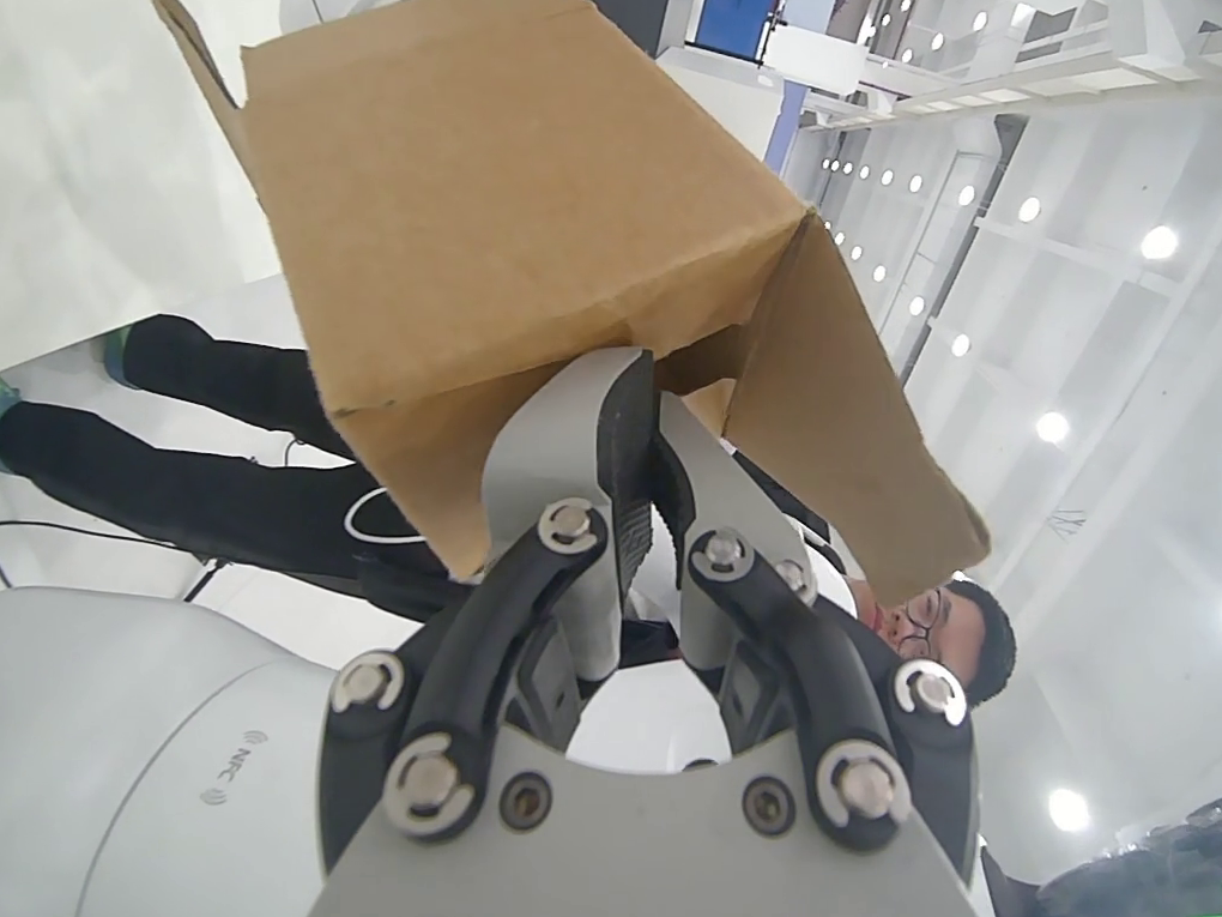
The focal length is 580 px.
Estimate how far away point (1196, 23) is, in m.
4.566
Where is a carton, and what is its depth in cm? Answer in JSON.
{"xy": [472, 218], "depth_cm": 12.1}
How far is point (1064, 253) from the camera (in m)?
5.038
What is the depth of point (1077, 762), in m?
3.179
